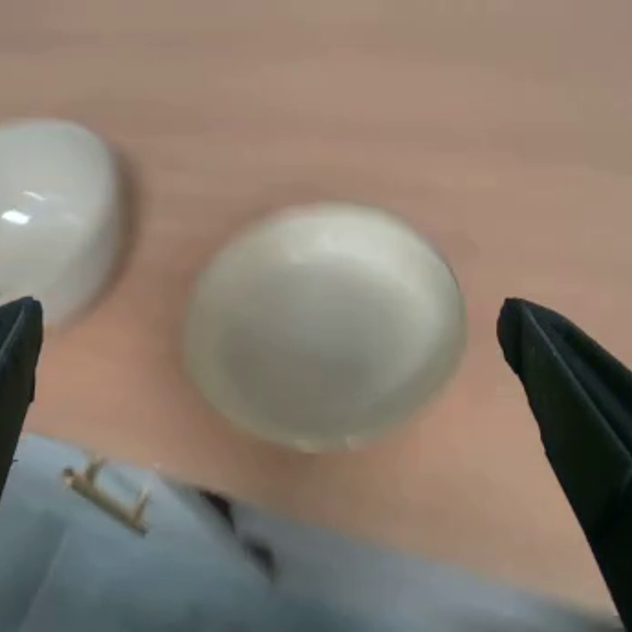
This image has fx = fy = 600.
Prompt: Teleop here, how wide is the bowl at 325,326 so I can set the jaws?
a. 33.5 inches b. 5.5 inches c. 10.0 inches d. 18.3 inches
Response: b

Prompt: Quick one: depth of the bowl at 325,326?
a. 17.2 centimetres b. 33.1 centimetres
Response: b

